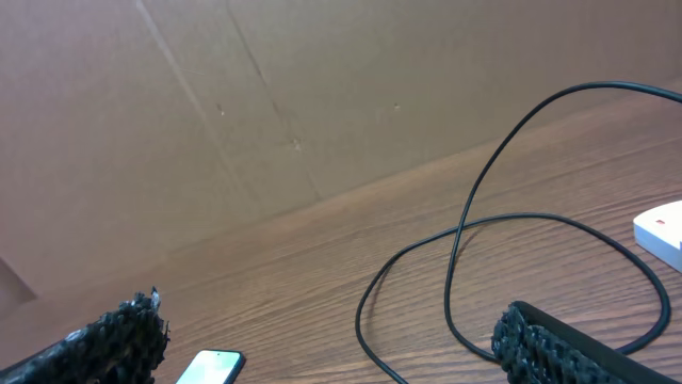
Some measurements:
what depth is the socket located at x=664, y=230 at
In cm, please. Leave out the unit.
26.6
How much extra distance from the camera does the point at x=504, y=40 have compared with the point at x=536, y=265? In cm, please. Leave out the unit.
19.6
How far does the camera sit from the charger located at x=481, y=223? In cm, please. Leave out the unit.
40.9
